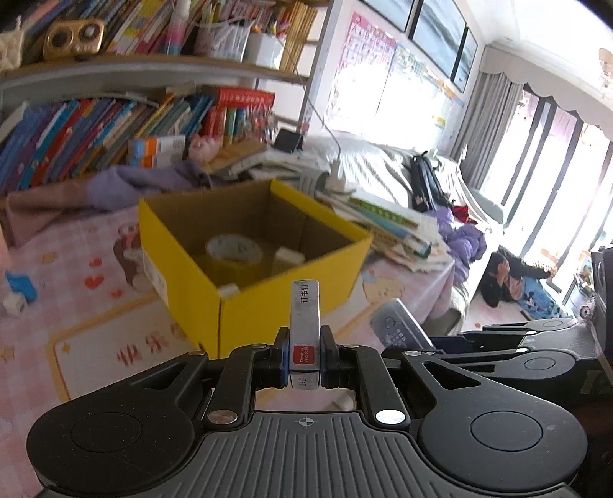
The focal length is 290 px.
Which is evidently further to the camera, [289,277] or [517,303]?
[517,303]

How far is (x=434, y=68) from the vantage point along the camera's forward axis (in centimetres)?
172.9

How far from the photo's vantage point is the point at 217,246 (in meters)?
0.405

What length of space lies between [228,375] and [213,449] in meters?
0.030

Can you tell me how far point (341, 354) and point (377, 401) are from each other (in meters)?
0.036

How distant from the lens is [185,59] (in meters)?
0.489

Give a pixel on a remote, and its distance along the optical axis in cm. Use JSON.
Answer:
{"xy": [398, 325], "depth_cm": 21.2}

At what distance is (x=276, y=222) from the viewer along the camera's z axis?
49.6 centimetres

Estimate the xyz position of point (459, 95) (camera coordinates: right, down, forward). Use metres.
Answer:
(1.611, -1.786, 2.323)

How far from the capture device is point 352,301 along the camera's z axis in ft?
1.462

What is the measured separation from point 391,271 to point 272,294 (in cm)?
35.2

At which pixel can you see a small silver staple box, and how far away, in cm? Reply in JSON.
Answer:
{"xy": [304, 325], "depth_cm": 12.7}

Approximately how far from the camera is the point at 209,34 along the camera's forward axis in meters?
0.486

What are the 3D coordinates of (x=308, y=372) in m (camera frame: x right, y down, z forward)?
(0.000, 0.044, 0.109)

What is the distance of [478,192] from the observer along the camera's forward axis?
2795 millimetres

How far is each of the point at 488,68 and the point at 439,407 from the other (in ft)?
12.701

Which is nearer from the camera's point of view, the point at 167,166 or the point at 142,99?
the point at 142,99

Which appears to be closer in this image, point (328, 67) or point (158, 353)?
point (158, 353)

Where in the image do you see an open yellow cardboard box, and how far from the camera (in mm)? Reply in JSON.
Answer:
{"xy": [267, 302], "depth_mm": 266}

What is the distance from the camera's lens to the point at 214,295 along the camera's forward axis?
223 millimetres
